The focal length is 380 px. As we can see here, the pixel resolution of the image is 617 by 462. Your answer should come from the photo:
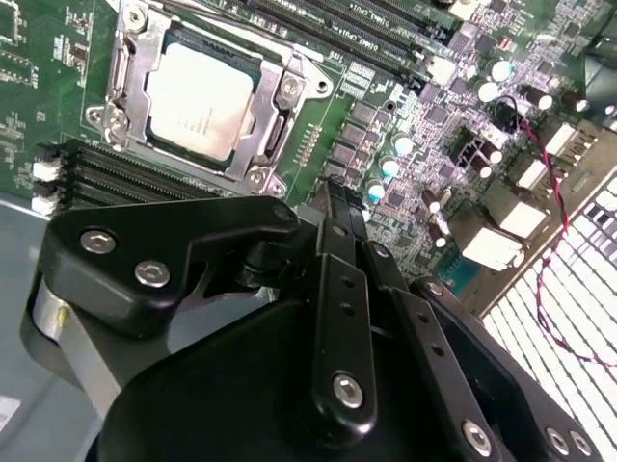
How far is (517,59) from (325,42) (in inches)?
3.23

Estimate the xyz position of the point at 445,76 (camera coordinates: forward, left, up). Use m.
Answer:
(0.150, -0.055, 0.060)

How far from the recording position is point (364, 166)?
0.189 metres

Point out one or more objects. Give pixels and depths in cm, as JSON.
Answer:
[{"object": "cpu", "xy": [201, 102], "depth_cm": 16.9}, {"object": "metal-framed socket", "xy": [288, 88], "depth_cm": 16.7}]

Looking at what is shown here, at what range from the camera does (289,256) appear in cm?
10.9

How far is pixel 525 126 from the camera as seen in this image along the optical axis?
15.6 centimetres

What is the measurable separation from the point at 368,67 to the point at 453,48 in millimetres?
36

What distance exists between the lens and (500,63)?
0.155m

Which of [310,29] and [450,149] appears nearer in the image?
[310,29]

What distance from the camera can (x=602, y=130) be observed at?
0.158m

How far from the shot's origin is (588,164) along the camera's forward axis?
16.0cm

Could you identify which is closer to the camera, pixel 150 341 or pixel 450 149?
pixel 150 341

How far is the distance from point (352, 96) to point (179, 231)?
0.385 ft

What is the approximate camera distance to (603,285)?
0.553 ft

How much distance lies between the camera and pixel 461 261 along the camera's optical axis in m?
0.207

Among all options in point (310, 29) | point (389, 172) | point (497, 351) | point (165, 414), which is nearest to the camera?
point (165, 414)

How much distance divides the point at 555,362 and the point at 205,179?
0.581 feet

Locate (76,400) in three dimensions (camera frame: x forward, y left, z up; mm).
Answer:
(142, 86, -65)
